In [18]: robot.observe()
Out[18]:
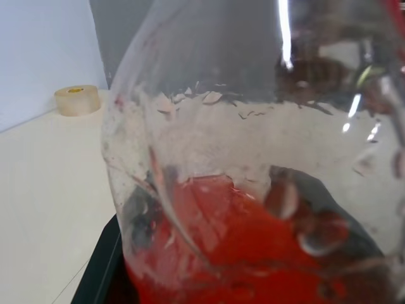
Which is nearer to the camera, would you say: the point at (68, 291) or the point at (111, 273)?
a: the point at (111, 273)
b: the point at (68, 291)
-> a: the point at (111, 273)
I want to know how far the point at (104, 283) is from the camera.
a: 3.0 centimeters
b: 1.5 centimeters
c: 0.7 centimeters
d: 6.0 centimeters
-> d: 6.0 centimeters
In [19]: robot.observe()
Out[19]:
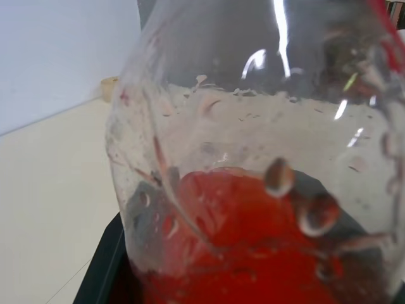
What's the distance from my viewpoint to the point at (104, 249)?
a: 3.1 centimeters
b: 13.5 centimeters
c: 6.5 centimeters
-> c: 6.5 centimeters
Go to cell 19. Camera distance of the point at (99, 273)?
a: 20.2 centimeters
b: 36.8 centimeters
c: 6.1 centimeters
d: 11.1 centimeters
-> c: 6.1 centimeters
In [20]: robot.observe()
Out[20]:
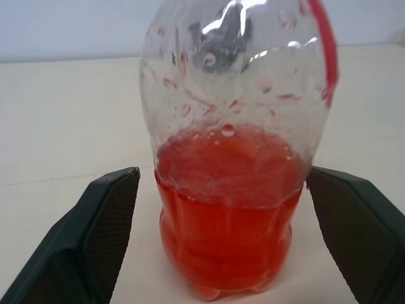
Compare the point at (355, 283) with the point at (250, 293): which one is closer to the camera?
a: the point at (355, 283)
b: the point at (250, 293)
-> a: the point at (355, 283)
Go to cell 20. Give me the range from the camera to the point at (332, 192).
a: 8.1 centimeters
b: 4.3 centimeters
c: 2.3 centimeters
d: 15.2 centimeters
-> a: 8.1 centimeters
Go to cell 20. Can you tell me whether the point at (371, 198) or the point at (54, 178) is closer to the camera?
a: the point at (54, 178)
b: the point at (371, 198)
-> b: the point at (371, 198)
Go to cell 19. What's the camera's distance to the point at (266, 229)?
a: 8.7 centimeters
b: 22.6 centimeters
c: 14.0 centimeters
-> a: 8.7 centimeters
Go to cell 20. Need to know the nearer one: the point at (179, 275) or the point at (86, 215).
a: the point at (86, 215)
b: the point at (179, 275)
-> a: the point at (86, 215)
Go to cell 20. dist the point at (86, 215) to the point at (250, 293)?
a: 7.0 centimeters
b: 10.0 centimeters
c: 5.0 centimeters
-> b: 10.0 centimeters
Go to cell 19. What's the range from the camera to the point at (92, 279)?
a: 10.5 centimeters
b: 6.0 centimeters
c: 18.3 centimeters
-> b: 6.0 centimeters
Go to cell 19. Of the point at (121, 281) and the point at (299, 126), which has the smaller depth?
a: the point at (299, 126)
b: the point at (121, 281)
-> b: the point at (121, 281)
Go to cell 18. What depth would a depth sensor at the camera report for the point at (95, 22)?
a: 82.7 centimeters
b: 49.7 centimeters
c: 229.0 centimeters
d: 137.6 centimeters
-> a: 82.7 centimeters
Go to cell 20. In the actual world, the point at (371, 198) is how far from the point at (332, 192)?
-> 1.3 centimeters.
